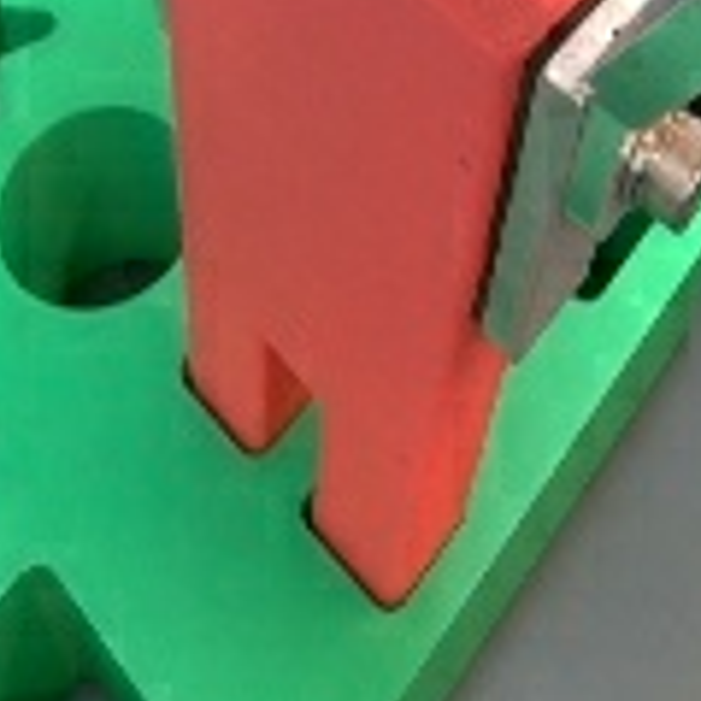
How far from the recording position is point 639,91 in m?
0.102

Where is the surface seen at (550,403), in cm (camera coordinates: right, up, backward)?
(4.5, -0.9, -21.4)

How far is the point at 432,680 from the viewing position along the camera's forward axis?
0.664ft

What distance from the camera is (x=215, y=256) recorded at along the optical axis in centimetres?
17.6

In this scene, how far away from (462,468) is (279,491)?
0.046 m

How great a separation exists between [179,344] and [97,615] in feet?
0.172

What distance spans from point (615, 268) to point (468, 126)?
15.9 centimetres

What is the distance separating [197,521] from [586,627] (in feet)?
0.349

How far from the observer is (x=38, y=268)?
263 millimetres

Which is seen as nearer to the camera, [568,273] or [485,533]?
[568,273]

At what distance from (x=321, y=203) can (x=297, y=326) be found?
2.7 cm

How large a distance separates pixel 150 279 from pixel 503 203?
185mm

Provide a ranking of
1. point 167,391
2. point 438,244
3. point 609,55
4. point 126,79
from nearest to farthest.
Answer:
point 609,55
point 438,244
point 167,391
point 126,79

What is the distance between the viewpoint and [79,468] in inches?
7.93

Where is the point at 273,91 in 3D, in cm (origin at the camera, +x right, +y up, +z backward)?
(-1.2, 2.9, -13.8)

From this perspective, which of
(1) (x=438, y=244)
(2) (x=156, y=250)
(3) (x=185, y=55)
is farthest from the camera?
(2) (x=156, y=250)

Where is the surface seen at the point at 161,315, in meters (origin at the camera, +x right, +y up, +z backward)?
(-0.046, 0.006, -0.220)

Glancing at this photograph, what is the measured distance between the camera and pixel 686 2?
0.095 metres

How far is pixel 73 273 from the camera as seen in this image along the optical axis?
0.923ft

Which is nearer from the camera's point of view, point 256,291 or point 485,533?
point 256,291

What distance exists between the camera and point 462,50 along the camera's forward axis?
10.8 cm

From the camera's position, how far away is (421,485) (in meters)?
0.162

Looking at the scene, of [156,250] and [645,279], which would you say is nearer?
[645,279]
